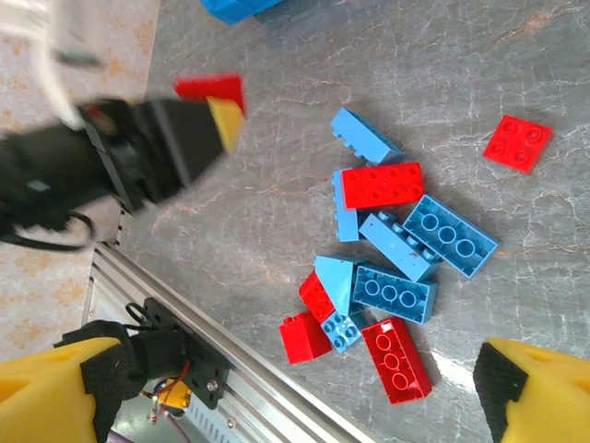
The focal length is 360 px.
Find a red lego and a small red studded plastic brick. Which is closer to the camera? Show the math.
Red lego: at (388, 339), depth ≈ 29.6 cm
Small red studded plastic brick: at (519, 142), depth ≈ 24.5 cm
Compare the depths: 24.5 < 29.6
Closer to the camera: small red studded plastic brick
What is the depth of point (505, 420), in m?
0.081
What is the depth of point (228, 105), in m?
0.247
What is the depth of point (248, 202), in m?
0.434
